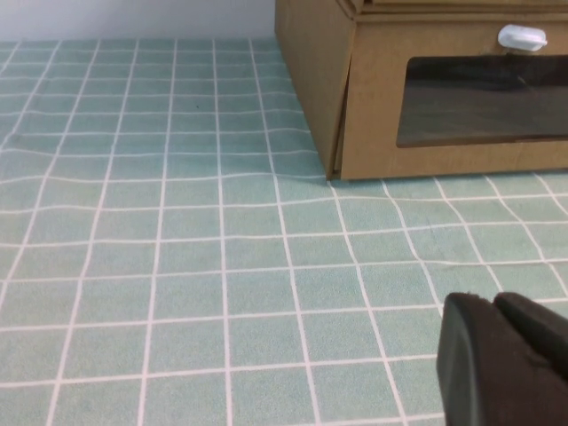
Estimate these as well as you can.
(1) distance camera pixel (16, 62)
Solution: The distance between the camera and pixel (16, 62) comes out to 61.1 centimetres.
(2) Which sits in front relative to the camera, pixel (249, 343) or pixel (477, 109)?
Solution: Of pixel (249, 343) and pixel (477, 109), the one in front from the camera's view is pixel (249, 343).
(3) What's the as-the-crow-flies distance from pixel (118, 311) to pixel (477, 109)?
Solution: The straight-line distance between pixel (118, 311) and pixel (477, 109) is 31.7 centimetres.
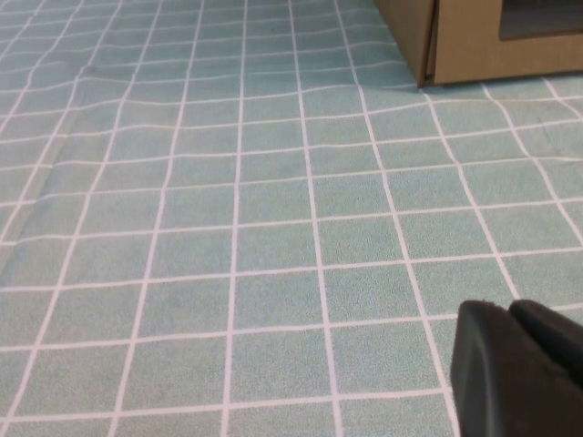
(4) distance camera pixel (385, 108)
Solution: The distance between the camera and pixel (385, 108) comes out to 41.4 centimetres.
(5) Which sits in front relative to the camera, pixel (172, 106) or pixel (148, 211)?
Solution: Of pixel (172, 106) and pixel (148, 211), the one in front from the camera's view is pixel (148, 211).
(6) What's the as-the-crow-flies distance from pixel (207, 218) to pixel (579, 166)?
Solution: The straight-line distance between pixel (207, 218) and pixel (579, 166) is 23.4 centimetres.
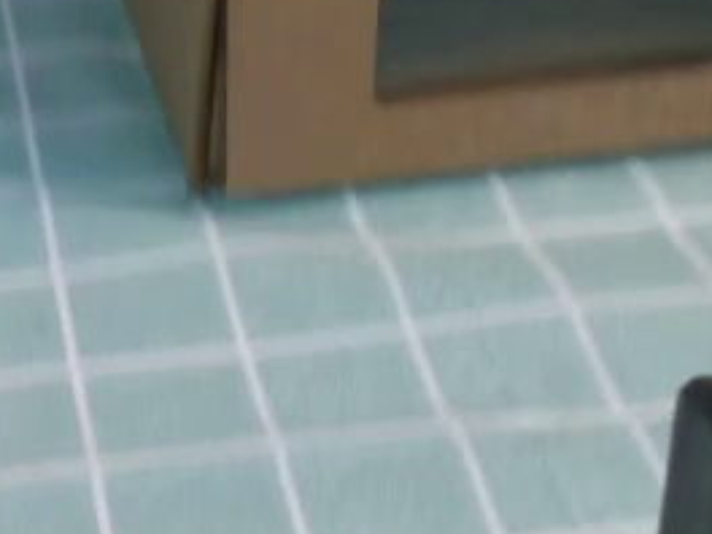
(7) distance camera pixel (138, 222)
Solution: The distance between the camera and pixel (138, 222) comes out to 48.8 centimetres.
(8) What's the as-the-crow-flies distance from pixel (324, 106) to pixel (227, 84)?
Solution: The straight-line distance between pixel (324, 106) and pixel (227, 84) is 3.2 centimetres.
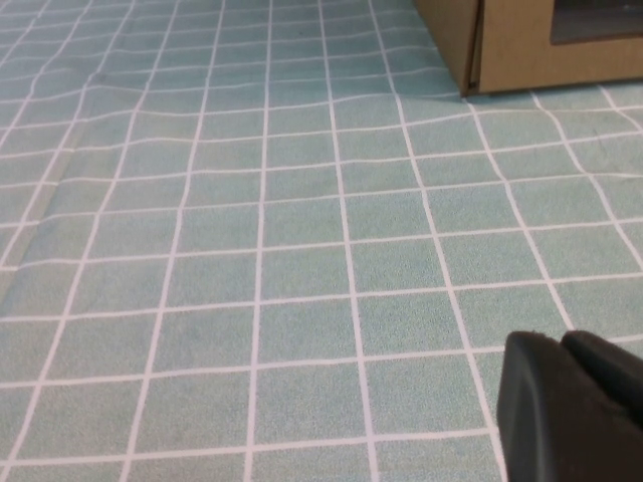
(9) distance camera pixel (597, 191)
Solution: The distance between the camera and pixel (597, 191) comes out to 34.5 centimetres.
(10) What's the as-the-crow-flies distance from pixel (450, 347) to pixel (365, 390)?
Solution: The straight-line distance between pixel (450, 347) and pixel (365, 390) is 4.4 centimetres.
